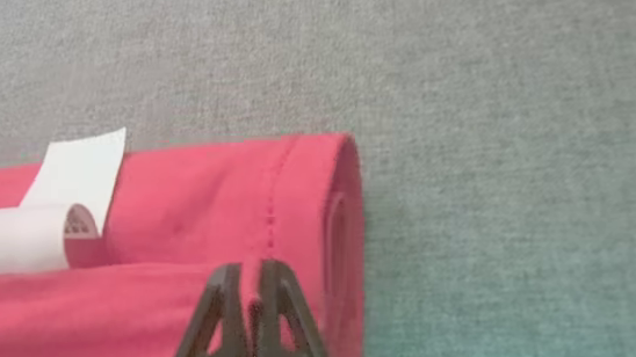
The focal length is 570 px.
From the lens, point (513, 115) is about 6.0 inches away.
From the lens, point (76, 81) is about 7.8 inches away.
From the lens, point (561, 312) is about 4.8 inches away.
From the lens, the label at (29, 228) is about 4.6 inches away.
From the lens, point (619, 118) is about 5.7 inches away.
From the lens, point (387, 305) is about 5.1 inches away.
